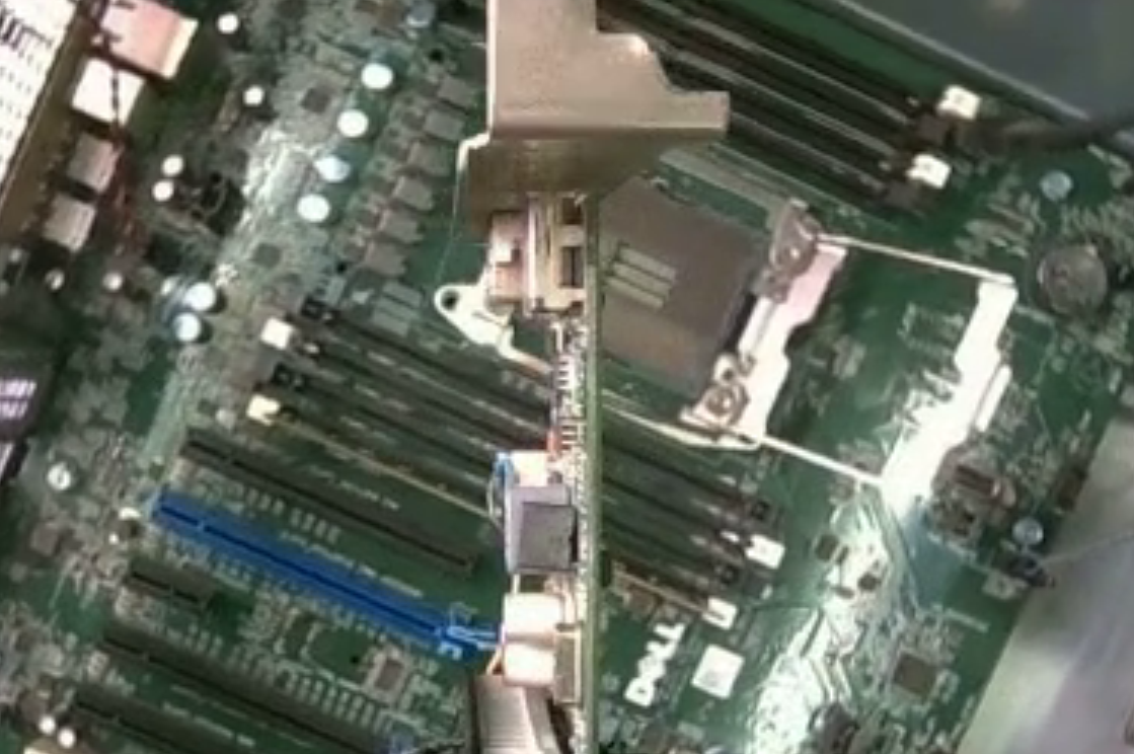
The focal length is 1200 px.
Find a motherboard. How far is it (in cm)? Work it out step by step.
Location: (874, 326)
Endpoints: (50, 282), (997, 655)
Size in pixels = sqrt((997 - 50)^2 + (655 - 282)^2) = 1018 px
True size: about 29.4 cm
Distance from the camera = focal length * true size / size in pixels = 1200 * 29.4 / 1018 = 34.7 cm
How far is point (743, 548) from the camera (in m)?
0.342
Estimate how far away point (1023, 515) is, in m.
0.346
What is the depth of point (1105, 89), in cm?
31.5
